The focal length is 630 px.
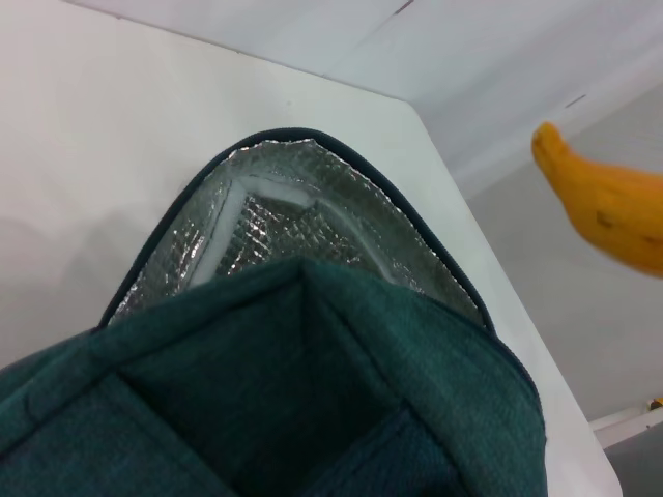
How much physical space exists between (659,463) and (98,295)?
3.010 feet

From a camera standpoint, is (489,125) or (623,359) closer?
(489,125)

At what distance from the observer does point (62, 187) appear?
34.3 cm

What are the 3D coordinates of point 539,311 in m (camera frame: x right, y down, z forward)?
(0.525, 0.146, 1.551)

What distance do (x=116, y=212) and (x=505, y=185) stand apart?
4.274 feet

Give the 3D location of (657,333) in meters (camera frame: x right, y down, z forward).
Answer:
(0.757, 0.188, 1.450)

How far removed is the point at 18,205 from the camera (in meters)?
0.316

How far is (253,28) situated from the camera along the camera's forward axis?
541 millimetres

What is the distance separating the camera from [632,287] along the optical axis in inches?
57.26

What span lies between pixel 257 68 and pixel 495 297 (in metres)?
0.406

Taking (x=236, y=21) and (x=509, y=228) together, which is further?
(x=509, y=228)

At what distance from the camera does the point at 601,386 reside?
1520 mm

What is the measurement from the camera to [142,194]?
15.28 inches

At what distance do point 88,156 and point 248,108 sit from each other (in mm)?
196

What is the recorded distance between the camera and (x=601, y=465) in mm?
778

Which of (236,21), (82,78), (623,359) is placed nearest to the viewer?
(82,78)

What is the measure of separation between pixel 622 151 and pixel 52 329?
1.424 m

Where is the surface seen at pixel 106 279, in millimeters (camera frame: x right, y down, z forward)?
(-115, 15, 335)

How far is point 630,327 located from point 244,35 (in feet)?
4.123

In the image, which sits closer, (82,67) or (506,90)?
(82,67)

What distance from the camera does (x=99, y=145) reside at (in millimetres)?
381

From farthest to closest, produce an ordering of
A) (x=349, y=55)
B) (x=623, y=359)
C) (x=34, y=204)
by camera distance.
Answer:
(x=623, y=359) → (x=349, y=55) → (x=34, y=204)

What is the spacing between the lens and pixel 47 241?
0.318 metres
